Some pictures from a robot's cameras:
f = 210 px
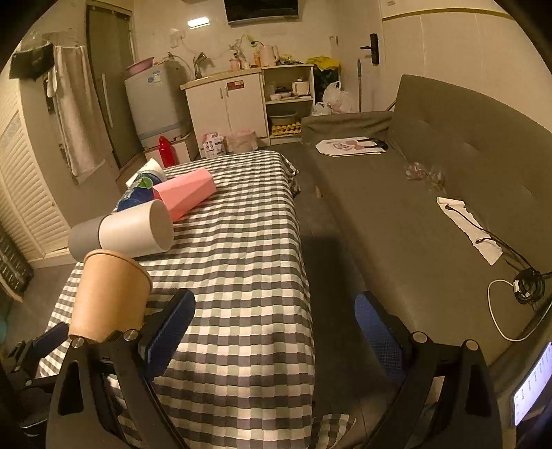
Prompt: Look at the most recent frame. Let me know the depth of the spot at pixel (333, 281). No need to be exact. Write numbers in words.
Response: eighty-three centimetres

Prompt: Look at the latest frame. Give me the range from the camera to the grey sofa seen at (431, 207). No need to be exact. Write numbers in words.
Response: fifty-nine centimetres

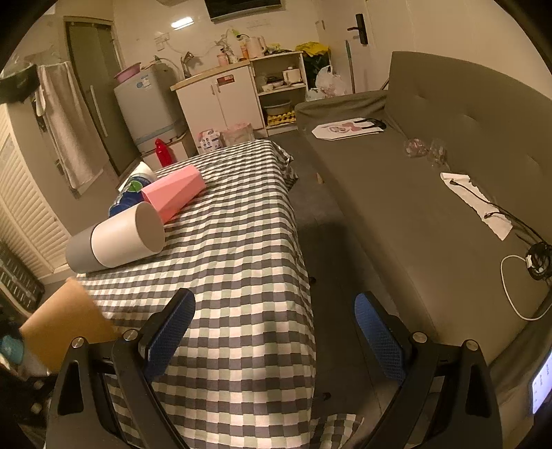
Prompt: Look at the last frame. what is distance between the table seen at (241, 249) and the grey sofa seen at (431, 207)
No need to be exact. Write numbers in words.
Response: fifty-five centimetres

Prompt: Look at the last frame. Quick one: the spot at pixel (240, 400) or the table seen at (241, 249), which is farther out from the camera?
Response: the table seen at (241, 249)

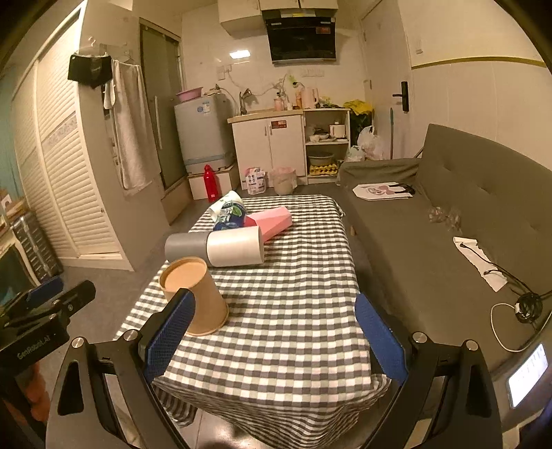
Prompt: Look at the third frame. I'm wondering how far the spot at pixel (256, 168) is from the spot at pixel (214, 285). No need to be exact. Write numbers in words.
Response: one hundred ninety-two centimetres

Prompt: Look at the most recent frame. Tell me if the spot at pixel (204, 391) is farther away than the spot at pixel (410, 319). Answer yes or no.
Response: no

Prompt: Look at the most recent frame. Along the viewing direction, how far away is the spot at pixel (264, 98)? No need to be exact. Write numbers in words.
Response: two hundred ten centimetres

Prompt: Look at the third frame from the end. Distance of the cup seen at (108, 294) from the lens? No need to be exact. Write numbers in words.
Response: fourteen centimetres

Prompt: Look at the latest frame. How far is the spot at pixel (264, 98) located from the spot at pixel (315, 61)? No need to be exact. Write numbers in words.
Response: seventy-five centimetres

